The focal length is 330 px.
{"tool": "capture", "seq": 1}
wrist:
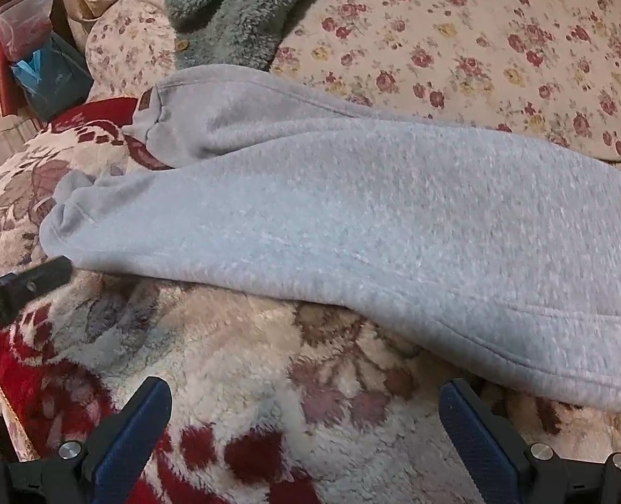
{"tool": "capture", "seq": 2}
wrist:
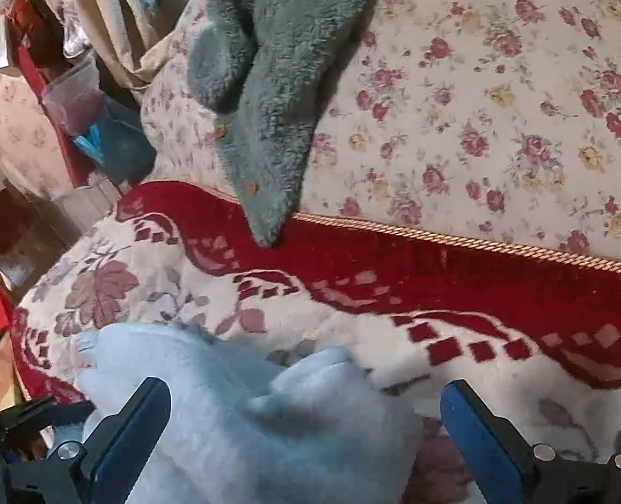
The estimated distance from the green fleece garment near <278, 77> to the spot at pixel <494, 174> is 27.0 centimetres.
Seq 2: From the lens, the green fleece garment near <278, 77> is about 36.5 centimetres away.
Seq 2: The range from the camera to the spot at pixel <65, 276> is 52.5 centimetres.
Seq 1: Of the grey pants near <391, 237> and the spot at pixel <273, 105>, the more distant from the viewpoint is the spot at pixel <273, 105>.
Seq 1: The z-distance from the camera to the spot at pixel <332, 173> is 28.7 centimetres.
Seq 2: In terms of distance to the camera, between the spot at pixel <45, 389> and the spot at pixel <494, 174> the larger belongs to the spot at pixel <45, 389>.
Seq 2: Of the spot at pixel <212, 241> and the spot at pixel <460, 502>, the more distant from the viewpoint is the spot at pixel <212, 241>.
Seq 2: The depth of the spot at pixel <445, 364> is 23.7 centimetres.
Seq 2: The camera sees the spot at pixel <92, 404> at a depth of 22.6 centimetres.
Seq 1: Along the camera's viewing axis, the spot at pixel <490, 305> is 16.7 centimetres out.
